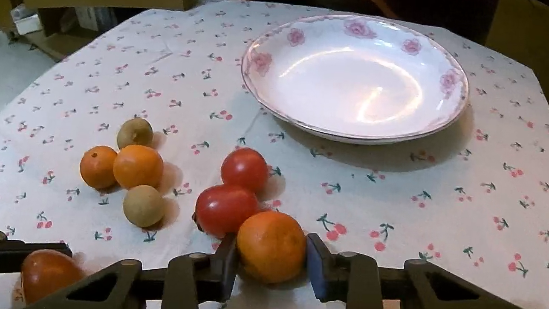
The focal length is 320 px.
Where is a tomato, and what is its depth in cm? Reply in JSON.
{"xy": [223, 206], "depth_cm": 15.9}
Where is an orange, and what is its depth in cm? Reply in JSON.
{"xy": [270, 239], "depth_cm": 13.1}
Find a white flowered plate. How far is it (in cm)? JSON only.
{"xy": [356, 79], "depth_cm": 26.1}
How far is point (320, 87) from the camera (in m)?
0.255
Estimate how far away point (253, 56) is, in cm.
24.8
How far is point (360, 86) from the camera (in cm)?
25.5
